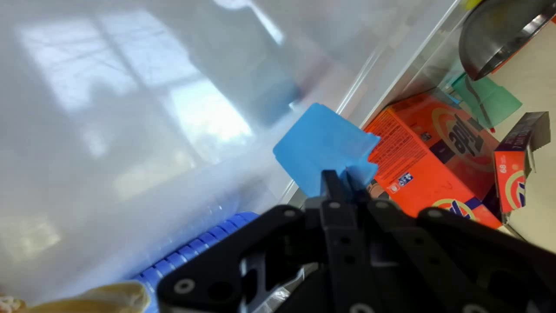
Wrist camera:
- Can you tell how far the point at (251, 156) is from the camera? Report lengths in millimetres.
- It's roughly 272 millimetres from the lens.
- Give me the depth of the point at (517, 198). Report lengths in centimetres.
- I'd say 37.5 centimetres.
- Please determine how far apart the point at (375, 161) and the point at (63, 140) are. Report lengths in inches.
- Estimated: 17.4 inches.
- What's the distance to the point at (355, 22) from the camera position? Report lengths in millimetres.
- The point at (355, 22) sits about 208 millimetres away.
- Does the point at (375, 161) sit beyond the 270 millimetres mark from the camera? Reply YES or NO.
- YES.
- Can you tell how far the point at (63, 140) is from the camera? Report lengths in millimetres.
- Depth: 126 millimetres.
